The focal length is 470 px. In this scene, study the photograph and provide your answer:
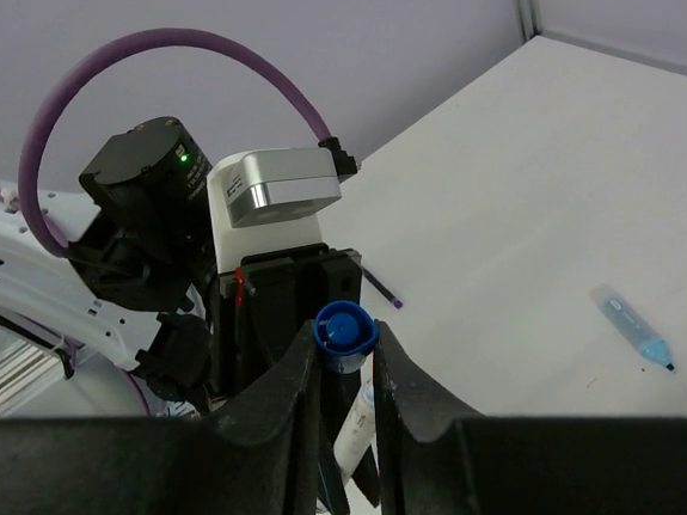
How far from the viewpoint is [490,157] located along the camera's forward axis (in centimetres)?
68.0

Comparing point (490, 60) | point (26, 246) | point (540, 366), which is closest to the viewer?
point (26, 246)

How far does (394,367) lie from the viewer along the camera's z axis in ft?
0.34

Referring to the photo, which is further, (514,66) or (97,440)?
(514,66)

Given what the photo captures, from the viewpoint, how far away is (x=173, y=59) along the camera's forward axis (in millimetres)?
662

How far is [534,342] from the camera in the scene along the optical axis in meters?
0.48

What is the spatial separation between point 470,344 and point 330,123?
47.7cm

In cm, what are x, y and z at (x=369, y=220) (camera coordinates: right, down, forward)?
(4.0, -5.5, 70.7)

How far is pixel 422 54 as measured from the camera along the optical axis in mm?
813

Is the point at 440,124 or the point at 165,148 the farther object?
the point at 440,124

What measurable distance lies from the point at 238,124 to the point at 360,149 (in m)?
0.23

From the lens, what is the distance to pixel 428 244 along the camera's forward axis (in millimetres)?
626

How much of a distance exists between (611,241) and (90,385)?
0.78 m

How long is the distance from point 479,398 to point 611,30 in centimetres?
61.9

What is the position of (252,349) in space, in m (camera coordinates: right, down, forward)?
(-0.045, 0.046, 0.232)

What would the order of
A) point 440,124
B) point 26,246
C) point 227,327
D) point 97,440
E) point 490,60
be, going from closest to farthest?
point 97,440 < point 227,327 < point 26,246 < point 440,124 < point 490,60

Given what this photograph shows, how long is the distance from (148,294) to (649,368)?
1.405 ft

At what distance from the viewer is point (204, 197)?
27.0 centimetres

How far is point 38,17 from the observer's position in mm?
576

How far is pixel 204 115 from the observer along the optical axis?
720 millimetres

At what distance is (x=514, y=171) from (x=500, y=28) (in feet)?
1.20

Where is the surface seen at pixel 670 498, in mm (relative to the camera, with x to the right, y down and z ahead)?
(22, 16, 30)
